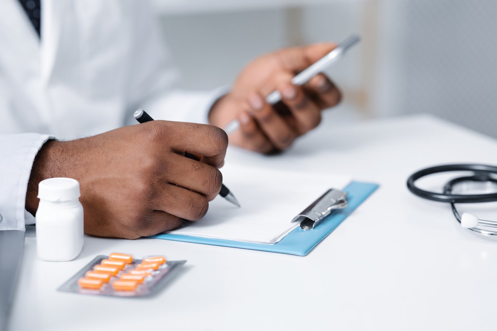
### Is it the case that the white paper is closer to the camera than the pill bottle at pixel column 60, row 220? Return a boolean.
false

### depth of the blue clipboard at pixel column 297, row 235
67.3cm

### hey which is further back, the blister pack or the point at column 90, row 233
the point at column 90, row 233

